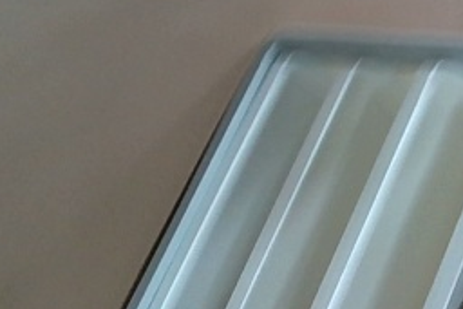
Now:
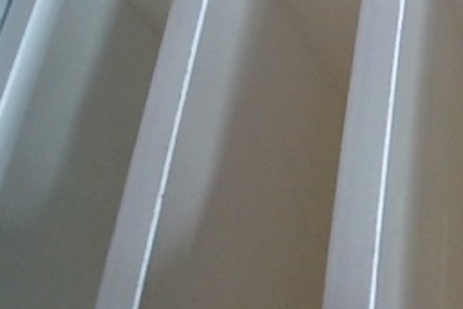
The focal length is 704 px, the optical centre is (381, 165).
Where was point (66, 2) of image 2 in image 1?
[275, 103]
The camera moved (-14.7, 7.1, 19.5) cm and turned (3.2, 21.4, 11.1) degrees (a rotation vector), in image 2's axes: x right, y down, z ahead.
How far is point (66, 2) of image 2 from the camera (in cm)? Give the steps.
Match in image 1: (275, 103)
Lens distortion: small
Without the rotation = (275, 103) rotated by (-3.2, -21.4, -11.1) degrees = (-30, 189)
Disparity in y = 189 − 2 = 187 px
Pixels from centre = 189 − 165 = 24 px
Depth = (focal length × move down − pixels from centre × move ahead) / disparity = (704 × 7.1 − 24 × 19.5) / 187 = (4998.4 − 468) / 187 = 4530.4 / 187 = 24.2 cm
